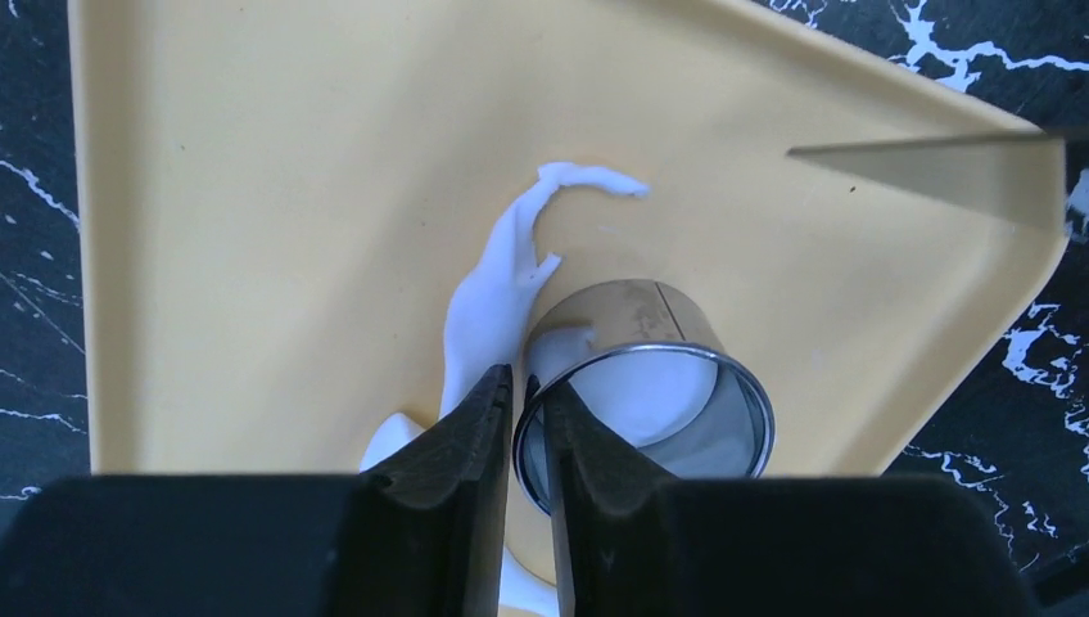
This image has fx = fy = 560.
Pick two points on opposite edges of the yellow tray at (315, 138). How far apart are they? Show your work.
Physical size: about 24.9 cm
Edges: (82, 237), (1063, 237)
Size in the image = 1063 - 82 = 981 px
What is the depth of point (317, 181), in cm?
13.1
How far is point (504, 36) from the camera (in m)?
0.117
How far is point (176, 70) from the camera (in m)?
0.119
